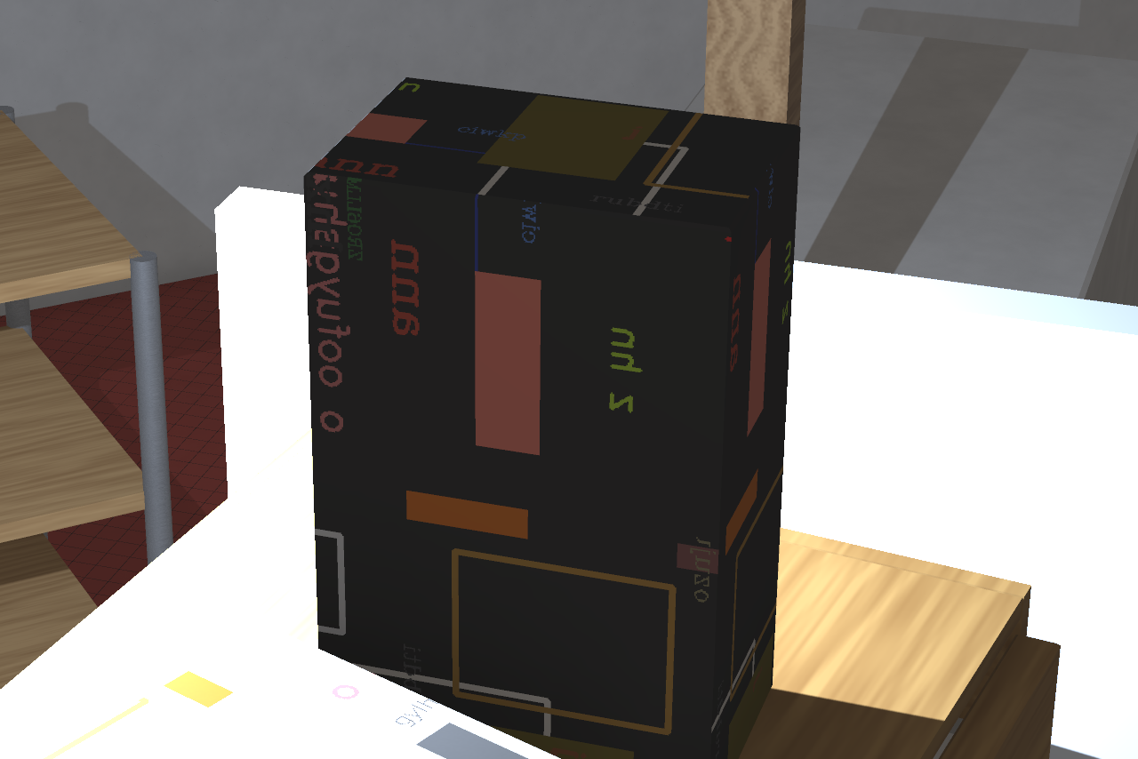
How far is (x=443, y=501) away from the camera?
63.7 cm

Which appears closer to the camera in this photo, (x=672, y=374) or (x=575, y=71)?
(x=672, y=374)

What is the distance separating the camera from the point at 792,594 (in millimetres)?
747

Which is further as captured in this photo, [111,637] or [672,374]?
[111,637]

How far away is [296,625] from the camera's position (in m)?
0.730

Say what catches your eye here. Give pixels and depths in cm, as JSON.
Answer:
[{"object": "box", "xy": [554, 411], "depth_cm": 61.9}]

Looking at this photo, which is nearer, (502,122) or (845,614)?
(502,122)

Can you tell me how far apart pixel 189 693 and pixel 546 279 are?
0.120m

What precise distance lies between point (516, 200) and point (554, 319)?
0.089 ft

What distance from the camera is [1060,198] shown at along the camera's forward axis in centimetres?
237.6

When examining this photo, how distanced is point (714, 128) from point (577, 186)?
4.5cm

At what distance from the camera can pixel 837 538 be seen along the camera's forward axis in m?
0.902

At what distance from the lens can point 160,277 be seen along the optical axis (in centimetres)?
363.6

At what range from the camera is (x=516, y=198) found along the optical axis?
0.601 m

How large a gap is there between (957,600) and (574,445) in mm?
164

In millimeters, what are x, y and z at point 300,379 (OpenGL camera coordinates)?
(-87, 0, -936)

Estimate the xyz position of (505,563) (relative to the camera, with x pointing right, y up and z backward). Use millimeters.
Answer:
(-14, -41, -639)

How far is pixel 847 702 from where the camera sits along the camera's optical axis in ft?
2.300
